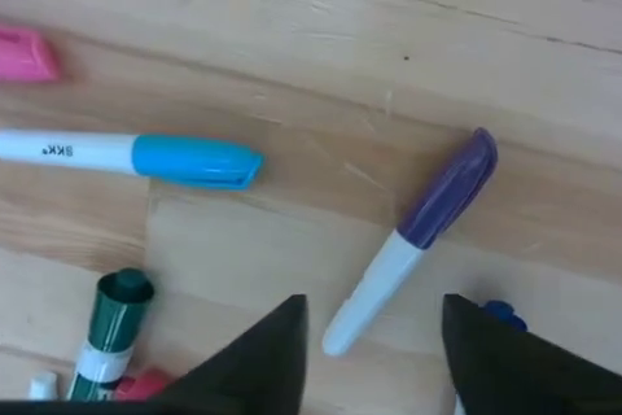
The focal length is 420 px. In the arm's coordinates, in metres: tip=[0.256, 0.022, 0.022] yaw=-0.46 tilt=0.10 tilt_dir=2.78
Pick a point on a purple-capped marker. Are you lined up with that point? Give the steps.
Purple-capped marker: pixel (417, 239)
Going straight down, the gripper lands at: (376, 262)
Error right in the picture: about 0.013 m
Error up in the picture: about 0.011 m
Picture right, in the arm's axes = (cos(yaw), sin(yaw)) = (cos(-0.46), sin(-0.46)) = (0.896, -0.444)
Picture up, in the arm's axes = (-sin(yaw), cos(yaw)) = (0.444, 0.896)
Move = error right * picture right + error up * picture up = 0.013 * (0.896, -0.444) + 0.011 * (0.444, 0.896) = (0.017, 0.004) m
Goal = tip + move = (0.256, 0.022) + (0.017, 0.004) = (0.273, 0.026) m
Length of the move = sqrt(0.017^2 + 0.004^2) = 0.017 m
Lined up (within 0.02 m)? 0.017 < 0.02, so yes
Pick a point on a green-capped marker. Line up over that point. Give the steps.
Green-capped marker: pixel (110, 330)
Going straight down, the gripper lands at: (376, 262)
Error right in the picture: about -0.089 m
Error up in the picture: about -0.024 m
Picture right, in the arm's axes = (cos(yaw), sin(yaw)) = (cos(-0.46), sin(-0.46)) = (0.896, -0.444)
Picture up, in the arm's axes = (-sin(yaw), cos(yaw)) = (0.444, 0.896)
Move = error right * picture right + error up * picture up = -0.089 * (0.896, -0.444) + (-0.024) * (0.444, 0.896) = (-0.090, 0.018) m
Goal = tip + move = (0.256, 0.022) + (-0.090, 0.018) = (0.166, 0.040) m
Length of the move = sqrt((-0.090)^2 + 0.018^2) = 0.092 m
Lined up to begin with (within 0.02 m)? 0.092 >= 0.02, so no
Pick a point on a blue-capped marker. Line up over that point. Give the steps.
Blue-capped marker: pixel (131, 154)
Going straight down, the gripper lands at: (376, 262)
Error right in the picture: about -0.074 m
Error up in the picture: about 0.035 m
Picture right, in the arm's axes = (cos(yaw), sin(yaw)) = (cos(-0.46), sin(-0.46)) = (0.896, -0.444)
Picture up, in the arm's axes = (-sin(yaw), cos(yaw)) = (0.444, 0.896)
Move = error right * picture right + error up * picture up = -0.074 * (0.896, -0.444) + 0.035 * (0.444, 0.896) = (-0.051, 0.064) m
Goal = tip + move = (0.256, 0.022) + (-0.051, 0.064) = (0.205, 0.086) m
Length of the move = sqrt((-0.051)^2 + 0.064^2) = 0.082 m
Lined up to begin with (within 0.02 m)? 0.082 >= 0.02, so no
